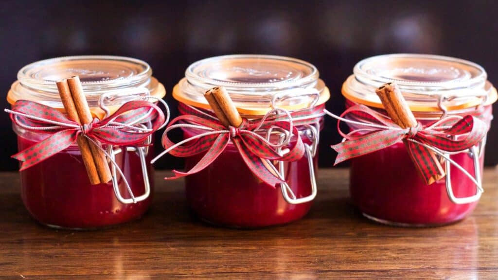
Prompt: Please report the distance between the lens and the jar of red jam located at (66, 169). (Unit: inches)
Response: 24.6 in

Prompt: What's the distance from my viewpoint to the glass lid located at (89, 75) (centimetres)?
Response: 65.3 cm

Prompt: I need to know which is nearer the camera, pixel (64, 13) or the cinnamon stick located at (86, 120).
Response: The cinnamon stick located at (86, 120)

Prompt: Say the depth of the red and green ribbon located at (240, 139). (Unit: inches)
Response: 23.9 in

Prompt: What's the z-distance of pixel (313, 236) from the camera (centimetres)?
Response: 64.3 cm

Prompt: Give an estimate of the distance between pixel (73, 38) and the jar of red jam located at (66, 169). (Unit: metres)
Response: 0.125 m

